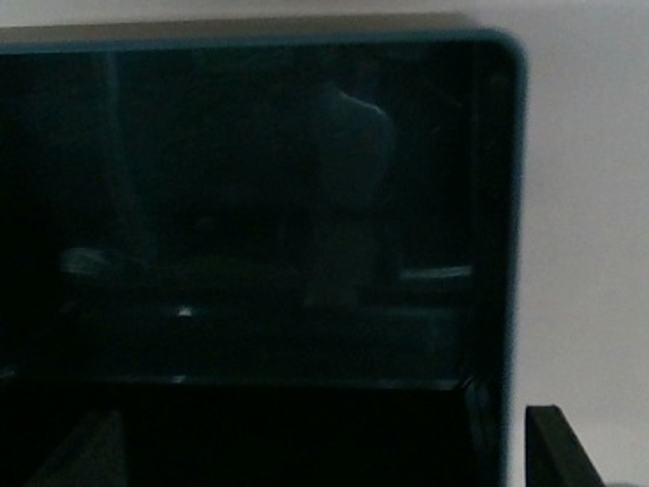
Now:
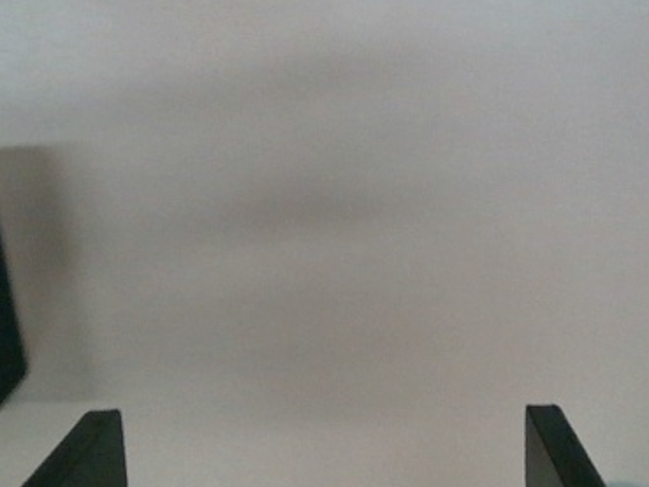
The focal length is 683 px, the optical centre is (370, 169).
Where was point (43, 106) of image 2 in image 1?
out of view
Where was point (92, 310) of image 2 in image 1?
out of view
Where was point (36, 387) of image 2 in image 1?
out of view
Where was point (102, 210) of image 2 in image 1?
out of view
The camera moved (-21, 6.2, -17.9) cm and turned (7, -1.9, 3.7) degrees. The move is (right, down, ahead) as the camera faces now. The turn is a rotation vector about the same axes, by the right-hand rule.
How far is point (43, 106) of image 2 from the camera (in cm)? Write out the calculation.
Same point in image 1: out of view, so can't triangulate
Estimated depth ≈ 58.5 cm
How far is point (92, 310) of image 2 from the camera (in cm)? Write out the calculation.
Same point in image 1: out of view, so can't triangulate
Estimated depth ≈ 63.1 cm
